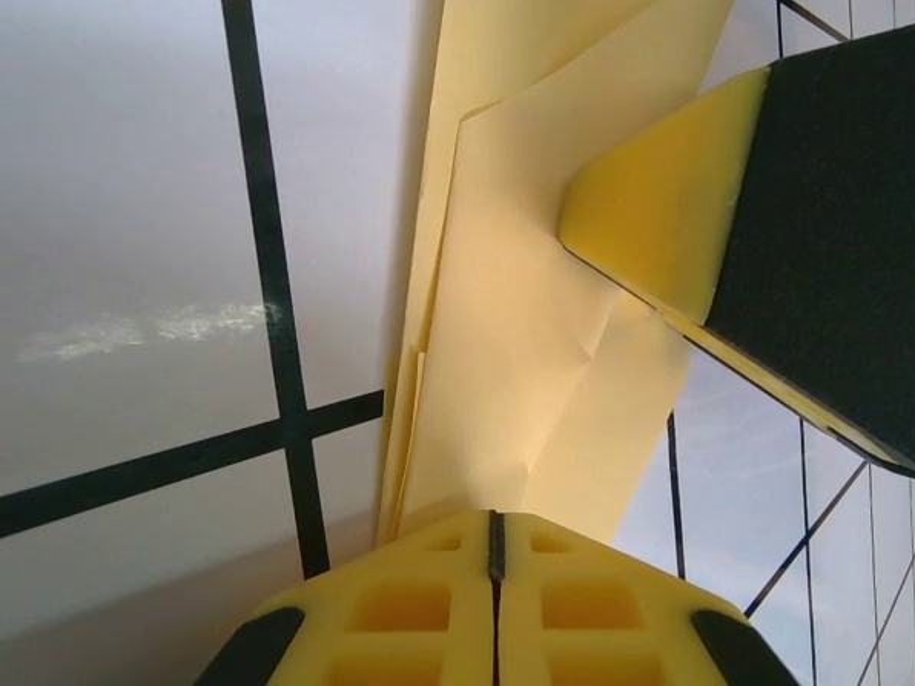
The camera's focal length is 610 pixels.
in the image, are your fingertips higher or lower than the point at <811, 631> higher
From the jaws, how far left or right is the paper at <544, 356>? right by 1 cm
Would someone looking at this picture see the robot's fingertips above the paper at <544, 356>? no
